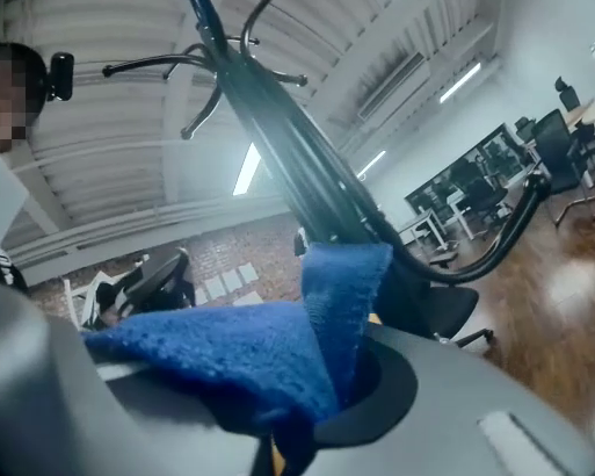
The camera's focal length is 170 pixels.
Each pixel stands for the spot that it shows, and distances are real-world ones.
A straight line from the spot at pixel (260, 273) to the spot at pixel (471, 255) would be 3.3 m long.
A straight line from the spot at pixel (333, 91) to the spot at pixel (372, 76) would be 0.9 m long.
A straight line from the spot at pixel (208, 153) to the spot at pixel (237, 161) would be 0.5 m long.
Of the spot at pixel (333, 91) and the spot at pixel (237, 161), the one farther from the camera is the spot at pixel (237, 161).
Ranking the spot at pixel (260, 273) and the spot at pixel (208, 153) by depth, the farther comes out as the spot at pixel (260, 273).
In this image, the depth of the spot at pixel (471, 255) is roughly 1.9 m.
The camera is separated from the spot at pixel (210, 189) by 2.8 m.
